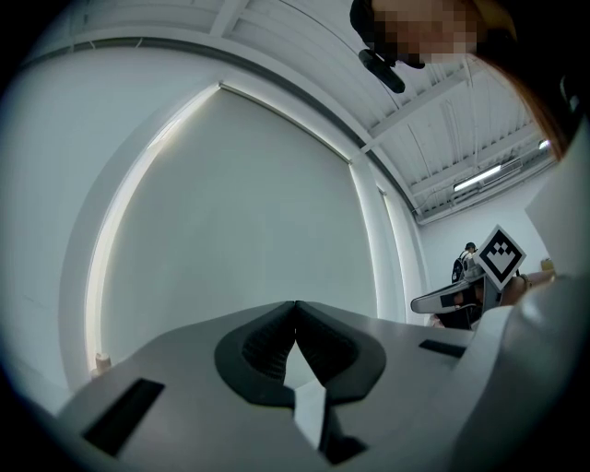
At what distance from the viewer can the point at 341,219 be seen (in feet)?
3.386

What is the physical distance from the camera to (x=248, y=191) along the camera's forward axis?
0.628 m

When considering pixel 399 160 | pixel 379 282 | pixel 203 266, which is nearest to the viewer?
pixel 203 266

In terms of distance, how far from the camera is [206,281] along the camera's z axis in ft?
1.351

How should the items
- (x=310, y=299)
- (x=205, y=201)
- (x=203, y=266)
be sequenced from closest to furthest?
(x=203, y=266), (x=205, y=201), (x=310, y=299)

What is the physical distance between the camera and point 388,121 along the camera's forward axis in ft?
4.118

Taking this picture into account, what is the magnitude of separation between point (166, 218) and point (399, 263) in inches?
100.17

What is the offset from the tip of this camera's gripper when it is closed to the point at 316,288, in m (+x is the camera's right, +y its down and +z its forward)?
(0.101, 0.217, 0.570)

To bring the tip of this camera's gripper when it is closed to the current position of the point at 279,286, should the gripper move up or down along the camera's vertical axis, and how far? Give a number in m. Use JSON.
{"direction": "down", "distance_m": 0.163}

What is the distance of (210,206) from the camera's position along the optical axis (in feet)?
1.643

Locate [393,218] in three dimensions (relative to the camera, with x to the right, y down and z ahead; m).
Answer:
(1.628, -0.272, 2.033)

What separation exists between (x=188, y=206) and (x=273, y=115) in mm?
1116

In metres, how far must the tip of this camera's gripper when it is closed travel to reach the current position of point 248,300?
0.448

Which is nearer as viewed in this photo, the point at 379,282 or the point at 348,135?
the point at 379,282

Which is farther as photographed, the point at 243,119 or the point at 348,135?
the point at 348,135

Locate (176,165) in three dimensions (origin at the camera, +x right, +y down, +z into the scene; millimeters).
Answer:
(-506, -298, 449)

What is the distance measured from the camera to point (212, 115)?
627mm

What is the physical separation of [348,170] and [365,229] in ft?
2.570

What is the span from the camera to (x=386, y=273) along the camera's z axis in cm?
104.3

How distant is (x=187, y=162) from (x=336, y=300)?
1.025 metres

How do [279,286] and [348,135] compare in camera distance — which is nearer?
[279,286]

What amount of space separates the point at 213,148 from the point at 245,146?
19.8 cm

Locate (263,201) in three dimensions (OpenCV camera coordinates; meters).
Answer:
(-0.157, -0.166, 0.660)

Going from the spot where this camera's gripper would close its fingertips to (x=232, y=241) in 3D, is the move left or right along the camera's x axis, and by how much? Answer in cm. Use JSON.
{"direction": "left", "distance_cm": 25.1}

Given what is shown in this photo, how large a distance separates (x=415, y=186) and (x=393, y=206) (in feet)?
3.728

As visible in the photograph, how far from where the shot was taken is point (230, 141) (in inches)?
25.79

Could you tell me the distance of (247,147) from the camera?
0.712 meters
